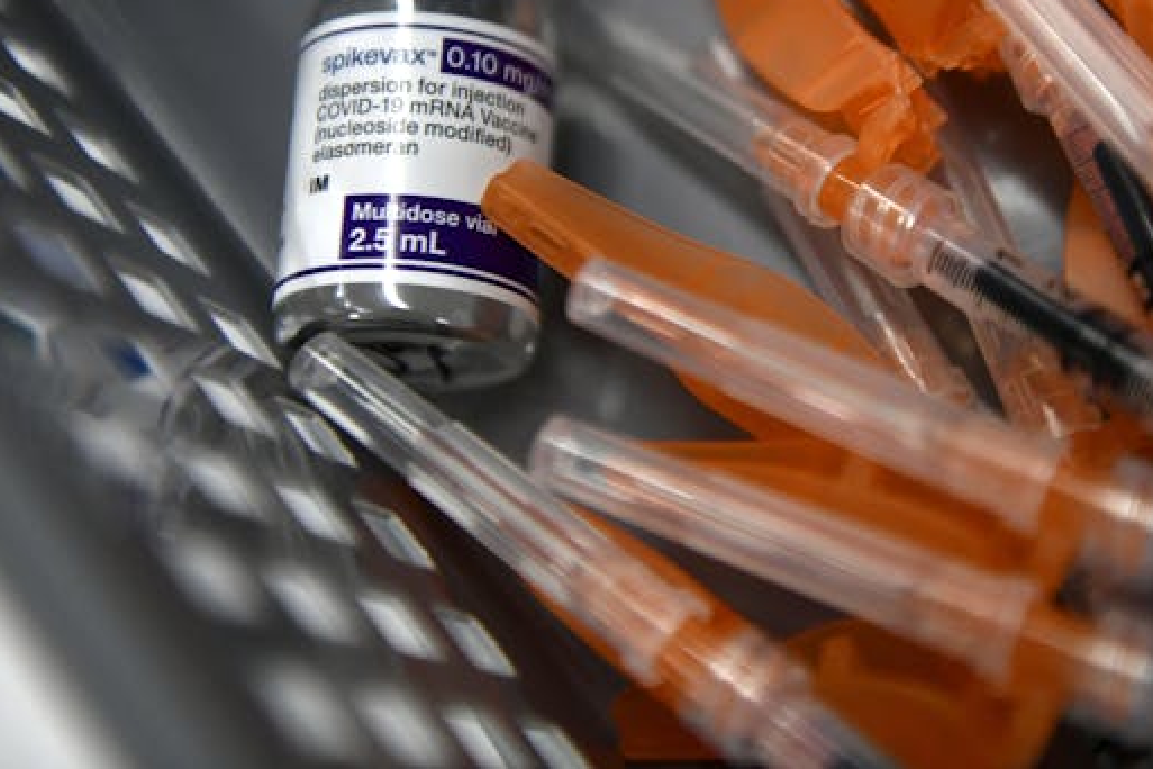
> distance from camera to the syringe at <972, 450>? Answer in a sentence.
From where the picture was taken, the syringe at <972, 450> is about 8 inches away.
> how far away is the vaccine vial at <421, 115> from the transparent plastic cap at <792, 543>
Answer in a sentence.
The actual distance between the transparent plastic cap at <792, 543> and the vaccine vial at <421, 115> is close to 2 inches.
